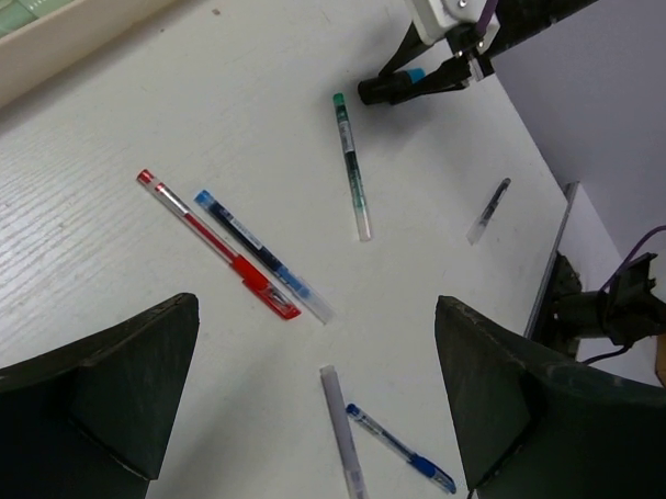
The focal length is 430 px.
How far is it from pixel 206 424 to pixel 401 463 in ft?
0.609

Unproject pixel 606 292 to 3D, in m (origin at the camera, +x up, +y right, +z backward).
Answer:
(-0.054, 0.345, -0.541)

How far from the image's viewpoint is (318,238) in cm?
36.5

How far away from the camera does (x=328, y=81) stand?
1.355 feet

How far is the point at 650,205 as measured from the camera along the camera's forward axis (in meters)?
0.723

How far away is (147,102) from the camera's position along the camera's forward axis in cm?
29.4

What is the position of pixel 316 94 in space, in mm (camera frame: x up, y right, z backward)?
(142, -15, -398)

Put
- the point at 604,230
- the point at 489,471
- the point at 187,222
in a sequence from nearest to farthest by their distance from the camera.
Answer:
the point at 489,471
the point at 187,222
the point at 604,230

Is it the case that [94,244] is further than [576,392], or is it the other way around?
[94,244]

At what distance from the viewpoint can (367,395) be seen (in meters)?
0.362

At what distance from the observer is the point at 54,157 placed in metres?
0.251

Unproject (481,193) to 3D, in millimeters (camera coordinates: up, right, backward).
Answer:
(71, 188, -547)

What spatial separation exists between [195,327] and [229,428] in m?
0.162

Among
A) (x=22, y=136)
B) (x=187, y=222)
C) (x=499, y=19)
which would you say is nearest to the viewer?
(x=22, y=136)

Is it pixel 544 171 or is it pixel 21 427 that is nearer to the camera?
pixel 21 427

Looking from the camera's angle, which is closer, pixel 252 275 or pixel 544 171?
pixel 252 275

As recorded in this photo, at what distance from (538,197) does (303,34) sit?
43.4 cm

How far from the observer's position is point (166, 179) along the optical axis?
0.956 feet

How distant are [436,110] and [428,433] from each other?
1.191ft

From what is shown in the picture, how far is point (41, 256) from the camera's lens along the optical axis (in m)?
0.237

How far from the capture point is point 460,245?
494mm

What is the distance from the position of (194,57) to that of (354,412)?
0.304 metres

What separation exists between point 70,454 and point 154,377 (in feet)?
0.118
